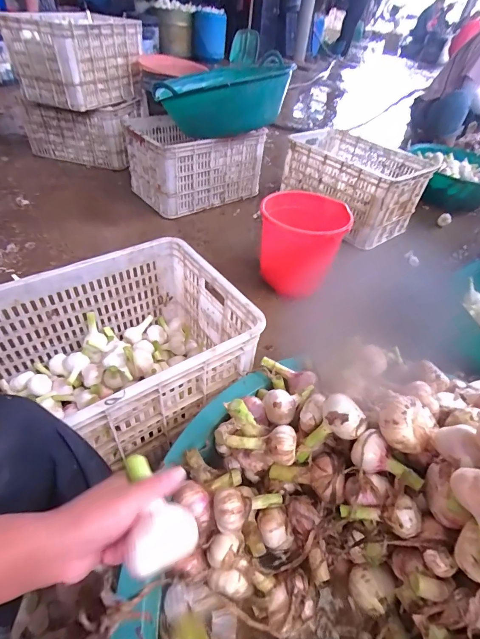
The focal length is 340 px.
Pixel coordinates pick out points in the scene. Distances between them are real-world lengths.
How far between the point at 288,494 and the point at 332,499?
70mm

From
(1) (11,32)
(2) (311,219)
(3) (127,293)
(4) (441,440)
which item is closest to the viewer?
(4) (441,440)

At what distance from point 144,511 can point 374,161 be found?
5.544 ft

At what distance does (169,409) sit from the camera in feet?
1.945

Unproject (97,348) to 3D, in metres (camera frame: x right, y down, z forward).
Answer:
(-0.329, 0.068, 0.779)

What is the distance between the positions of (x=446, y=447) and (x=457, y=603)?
150mm

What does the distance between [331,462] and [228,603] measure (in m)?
0.218

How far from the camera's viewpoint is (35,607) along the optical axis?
19.70 inches

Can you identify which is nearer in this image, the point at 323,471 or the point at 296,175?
the point at 323,471

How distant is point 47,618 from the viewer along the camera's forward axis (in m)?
0.494

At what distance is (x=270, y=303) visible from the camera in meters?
1.061

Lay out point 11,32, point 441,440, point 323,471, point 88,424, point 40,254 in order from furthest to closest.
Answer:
point 11,32 > point 40,254 > point 88,424 > point 323,471 > point 441,440

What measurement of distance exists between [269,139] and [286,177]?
1.180 m

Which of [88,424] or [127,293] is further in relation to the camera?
[127,293]

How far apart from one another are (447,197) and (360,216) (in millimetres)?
694

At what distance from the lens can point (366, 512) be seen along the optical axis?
0.384 m

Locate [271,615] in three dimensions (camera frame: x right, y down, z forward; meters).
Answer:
(0.039, 0.365, 0.416)

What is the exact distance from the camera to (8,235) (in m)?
1.299

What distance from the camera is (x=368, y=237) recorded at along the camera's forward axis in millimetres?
1362

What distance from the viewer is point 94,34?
142.0 centimetres

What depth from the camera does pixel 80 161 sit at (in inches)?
72.76

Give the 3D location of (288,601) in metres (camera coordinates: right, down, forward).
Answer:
(0.060, 0.352, 0.422)

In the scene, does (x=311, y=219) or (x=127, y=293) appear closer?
(x=127, y=293)
